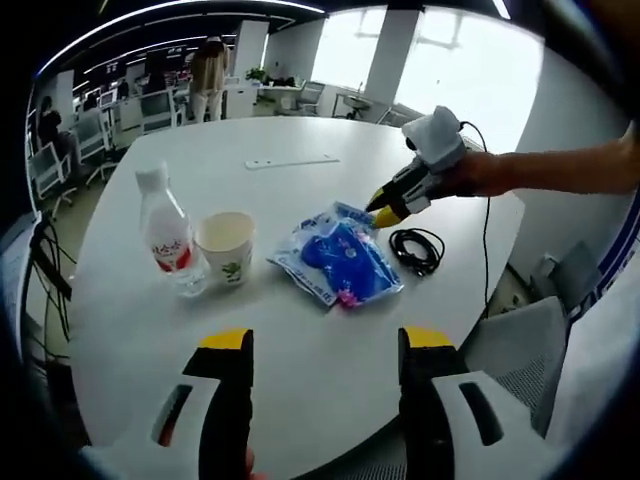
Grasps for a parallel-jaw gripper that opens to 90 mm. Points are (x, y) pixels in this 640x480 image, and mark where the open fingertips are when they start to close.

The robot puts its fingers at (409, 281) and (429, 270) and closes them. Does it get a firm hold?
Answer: No

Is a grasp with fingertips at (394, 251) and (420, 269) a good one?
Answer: No

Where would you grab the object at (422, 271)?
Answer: [[402, 269], [412, 251]]

